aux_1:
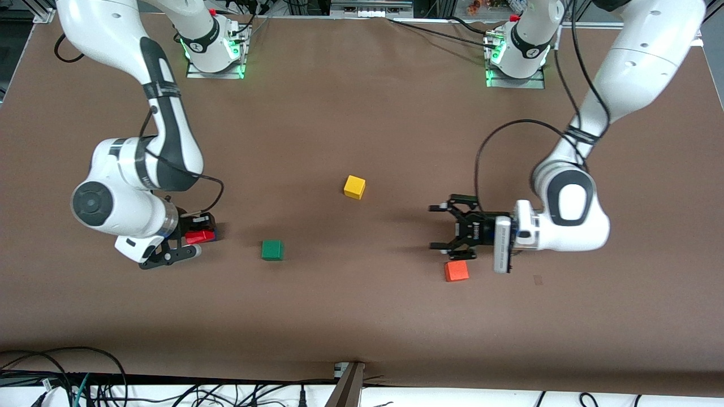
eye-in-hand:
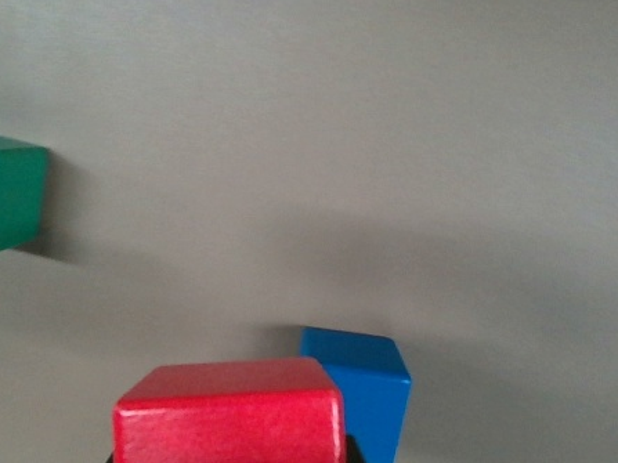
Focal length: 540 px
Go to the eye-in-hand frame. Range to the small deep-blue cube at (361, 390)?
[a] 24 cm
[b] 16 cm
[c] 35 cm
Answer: [a] 24 cm
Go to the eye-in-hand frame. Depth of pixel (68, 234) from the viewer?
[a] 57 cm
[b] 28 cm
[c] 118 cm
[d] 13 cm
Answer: [b] 28 cm
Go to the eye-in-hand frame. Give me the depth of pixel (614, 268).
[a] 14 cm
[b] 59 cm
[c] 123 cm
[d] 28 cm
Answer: [d] 28 cm
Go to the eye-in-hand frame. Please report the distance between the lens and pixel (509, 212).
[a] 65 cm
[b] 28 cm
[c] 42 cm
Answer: [b] 28 cm
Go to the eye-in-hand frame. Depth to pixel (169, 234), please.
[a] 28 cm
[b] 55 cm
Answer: [a] 28 cm
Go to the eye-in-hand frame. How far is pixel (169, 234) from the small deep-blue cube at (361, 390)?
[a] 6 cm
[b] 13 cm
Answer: [b] 13 cm
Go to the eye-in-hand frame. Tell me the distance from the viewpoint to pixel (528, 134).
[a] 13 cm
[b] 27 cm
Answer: [b] 27 cm
